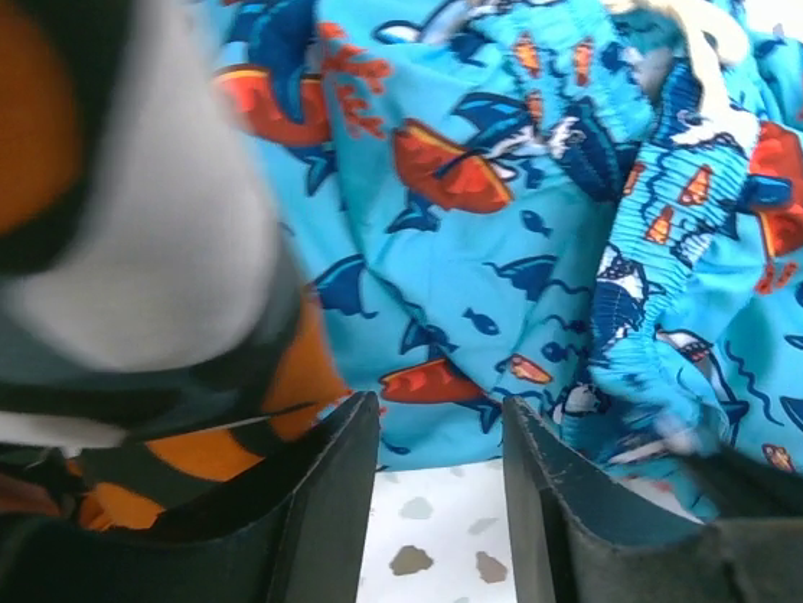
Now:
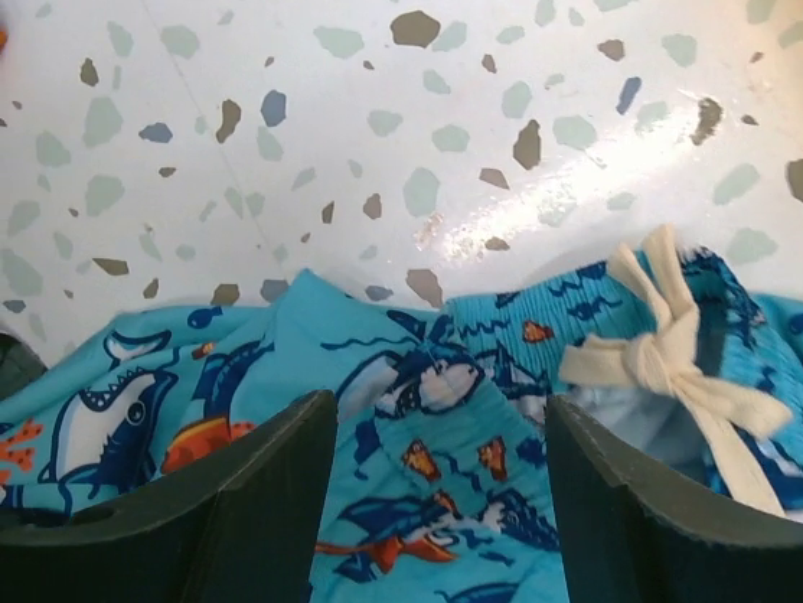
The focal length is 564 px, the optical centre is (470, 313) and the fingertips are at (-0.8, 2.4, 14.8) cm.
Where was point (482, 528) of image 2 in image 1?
[544, 154]
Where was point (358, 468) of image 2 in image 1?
[469, 61]
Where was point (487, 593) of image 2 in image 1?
[531, 264]
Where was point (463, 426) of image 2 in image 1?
[564, 20]
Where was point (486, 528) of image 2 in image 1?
[548, 154]
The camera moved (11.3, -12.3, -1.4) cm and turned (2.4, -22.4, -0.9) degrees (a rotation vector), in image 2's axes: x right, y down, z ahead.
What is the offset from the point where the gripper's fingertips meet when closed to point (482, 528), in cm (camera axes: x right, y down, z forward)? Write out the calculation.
Same point in image 1: (544, 154)
Lens distortion: small
With the camera's turn undone = (544, 154) rotated by (-2.4, 22.4, 0.9) degrees = (794, 162)
Parallax in y = 162 − 528 = -366 px
Pixels from centre = 162 − 313 = -151 px
Depth = (focal length × move down − pixels from centre × move ahead) / parallax = (564 × (-12.3) − (-151) × (-1.4)) / (-366) = (-6937.2 − 211.4) / (-366) = -7148.6 / (-366) = 19.5 cm
Right of the camera = (x − centre x) × depth / focal length = (482 − 470) × 19.5 / 564 = 0.4 cm
Down from the camera = (y − centre y) × depth / focal length = (528 − 313) × 19.5 / 564 = 7.4 cm
Offset = (right, down, depth) − fingertips = (0.4, 7.4, 19.5) − (-0.8, 2.4, 14.8) = (1.2, 5.0, 4.7) cm
Would closing now pinch that exact spot? no
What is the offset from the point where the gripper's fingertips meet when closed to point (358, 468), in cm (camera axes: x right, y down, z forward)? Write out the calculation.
Same point in image 1: (469, 61)
Lens distortion: small
With the camera's turn undone = (469, 61) rotated by (-2.4, 22.4, 0.9) degrees = (703, 72)
Parallax in y = 72 − 468 = -396 px
Pixels from centre = 72 − 313 = -241 px
Depth = (focal length × move down − pixels from centre × move ahead) / parallax = (564 × (-12.3) − (-241) × (-1.4)) / (-396) = (-6937.2 − 337.4) / (-396) = -7274.6 / (-396) = 18.4 cm
Right of the camera = (x − centre x) × depth / focal length = (358 − 470) × 18.4 / 564 = -3.7 cm
Down from the camera = (y − centre y) × depth / focal length = (468 − 313) × 18.4 / 564 = 5.1 cm
Offset = (right, down, depth) − fingertips = (-3.7, 5.1, 18.4) − (-0.8, 2.4, 14.8) = (-2.9, 2.7, 3.6) cm
Would closing now pinch that exact spot? no
